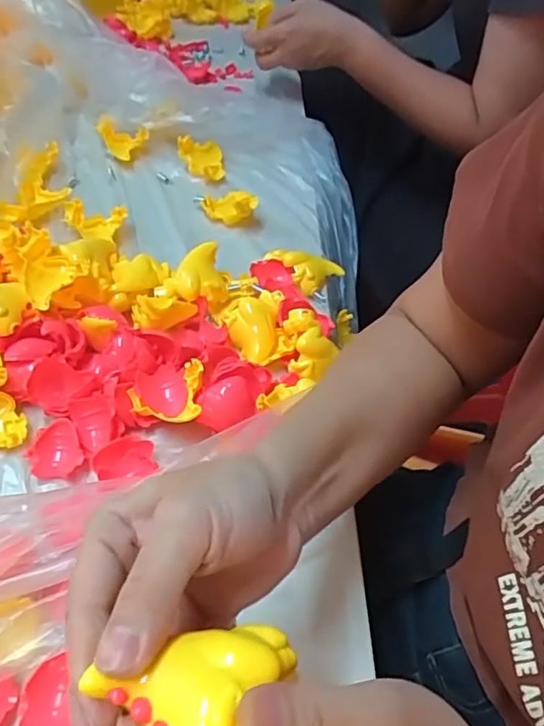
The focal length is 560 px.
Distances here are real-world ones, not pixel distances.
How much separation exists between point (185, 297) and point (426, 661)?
1.158ft

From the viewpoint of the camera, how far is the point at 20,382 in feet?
1.447

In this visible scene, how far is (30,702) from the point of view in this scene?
304 millimetres

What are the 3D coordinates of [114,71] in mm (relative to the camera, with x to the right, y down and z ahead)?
(-182, -332, 670)

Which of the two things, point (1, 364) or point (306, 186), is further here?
point (306, 186)

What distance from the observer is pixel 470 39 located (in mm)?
831

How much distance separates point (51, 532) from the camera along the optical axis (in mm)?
328

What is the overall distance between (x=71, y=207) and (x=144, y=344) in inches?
9.09

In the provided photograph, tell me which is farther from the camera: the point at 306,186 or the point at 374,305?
the point at 374,305

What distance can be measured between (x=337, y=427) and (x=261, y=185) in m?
0.450

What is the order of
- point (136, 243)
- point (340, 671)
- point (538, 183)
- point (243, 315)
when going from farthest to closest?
point (136, 243) → point (243, 315) → point (340, 671) → point (538, 183)

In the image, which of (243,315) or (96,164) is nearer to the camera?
(243,315)

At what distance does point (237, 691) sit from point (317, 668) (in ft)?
0.636

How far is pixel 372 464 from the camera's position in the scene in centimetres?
30.3

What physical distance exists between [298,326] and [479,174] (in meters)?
0.188

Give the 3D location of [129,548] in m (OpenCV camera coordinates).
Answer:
(-0.056, 0.073, 0.214)

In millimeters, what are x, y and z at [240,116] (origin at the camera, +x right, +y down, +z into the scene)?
(-37, -286, 676)

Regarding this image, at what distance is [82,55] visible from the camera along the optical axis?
2.273ft

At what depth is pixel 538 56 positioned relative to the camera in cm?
64.4

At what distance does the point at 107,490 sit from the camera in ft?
1.159

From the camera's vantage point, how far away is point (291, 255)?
1.806 feet

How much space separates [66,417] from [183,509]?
262mm

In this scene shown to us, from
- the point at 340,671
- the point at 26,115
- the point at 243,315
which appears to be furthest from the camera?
the point at 26,115
